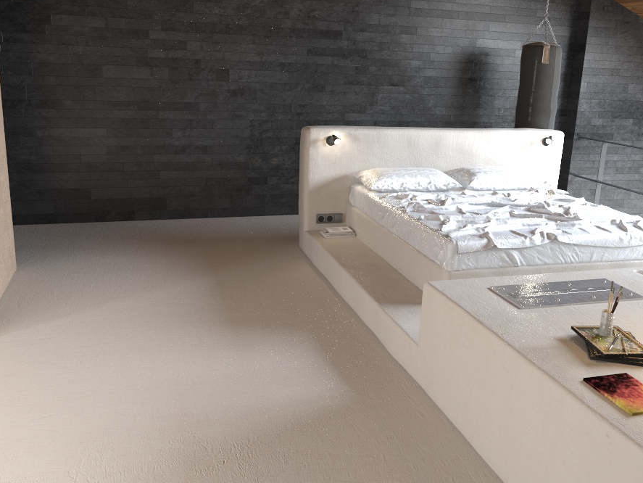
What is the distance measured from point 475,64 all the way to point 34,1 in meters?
4.65

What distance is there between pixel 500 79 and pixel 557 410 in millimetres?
5953

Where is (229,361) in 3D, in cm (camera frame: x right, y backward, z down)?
(-52, -367, 68)

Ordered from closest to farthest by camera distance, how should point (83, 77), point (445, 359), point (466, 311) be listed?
1. point (466, 311)
2. point (445, 359)
3. point (83, 77)

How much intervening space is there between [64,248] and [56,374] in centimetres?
246

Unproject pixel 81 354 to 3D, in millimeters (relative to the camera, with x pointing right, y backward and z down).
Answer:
(-1366, -3700, 641)

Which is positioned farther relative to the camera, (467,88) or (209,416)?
(467,88)

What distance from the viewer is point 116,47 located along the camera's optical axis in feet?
20.4

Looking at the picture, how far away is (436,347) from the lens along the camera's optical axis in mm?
3235

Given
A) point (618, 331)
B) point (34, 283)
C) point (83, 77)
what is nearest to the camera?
point (618, 331)

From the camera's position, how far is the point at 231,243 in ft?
19.7

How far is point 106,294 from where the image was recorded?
462cm

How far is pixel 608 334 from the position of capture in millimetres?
2620

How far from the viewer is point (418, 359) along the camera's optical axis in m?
3.46

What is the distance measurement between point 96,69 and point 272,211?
7.50 ft

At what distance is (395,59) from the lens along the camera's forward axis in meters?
7.08

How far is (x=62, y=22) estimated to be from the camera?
602 cm

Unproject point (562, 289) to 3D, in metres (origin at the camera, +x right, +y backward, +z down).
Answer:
(1.23, -3.26, 0.24)

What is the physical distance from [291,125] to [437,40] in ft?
6.33

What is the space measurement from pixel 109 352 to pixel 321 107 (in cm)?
404

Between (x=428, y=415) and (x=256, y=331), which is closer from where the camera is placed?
(x=428, y=415)

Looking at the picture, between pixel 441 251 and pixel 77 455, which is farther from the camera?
pixel 441 251

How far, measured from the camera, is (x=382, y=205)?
5.01 meters
